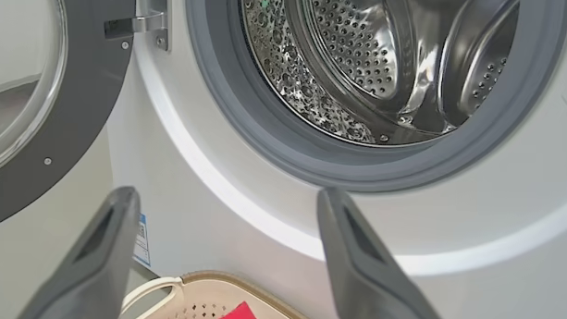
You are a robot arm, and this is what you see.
Q1. Point (375, 38) or point (559, 299): which one is nearer the camera?
A1. It's point (559, 299).

Q2. Which of the two, point (176, 269) or point (338, 14), is further from the camera?
A2. I think point (338, 14).

Q3. the depth at point (440, 119)? Roughly is fine.
A3. Depth: 70 centimeters.

Q4. Guess how far point (113, 78) is from the lens. Roughly is fine.
A4. Somewhere near 42 centimeters.

Q5. Tell me if point (41, 265) is beyond 100 centimeters from the camera. Answer yes or no.
A5. no

Q6. How far do you reckon point (440, 119) is from point (176, 269)? Roughly is fine.
A6. Around 43 centimeters.

